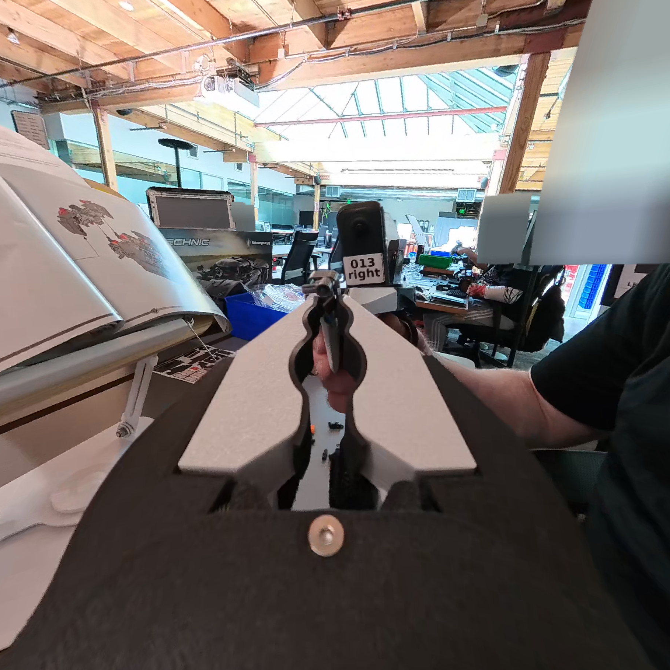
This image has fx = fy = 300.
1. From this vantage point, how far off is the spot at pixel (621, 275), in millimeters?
I'd say 780 mm.
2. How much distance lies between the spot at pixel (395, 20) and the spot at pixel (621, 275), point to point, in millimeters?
4465 mm or so.
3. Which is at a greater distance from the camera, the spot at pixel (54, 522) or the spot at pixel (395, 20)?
It's the spot at pixel (395, 20).
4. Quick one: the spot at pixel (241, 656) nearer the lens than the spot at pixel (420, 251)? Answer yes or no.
Yes
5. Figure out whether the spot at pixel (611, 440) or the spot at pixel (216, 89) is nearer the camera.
the spot at pixel (611, 440)
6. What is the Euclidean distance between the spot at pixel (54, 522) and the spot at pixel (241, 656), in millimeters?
365 mm or so.
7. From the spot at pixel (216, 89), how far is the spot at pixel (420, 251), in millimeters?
Looks like 3409 mm.
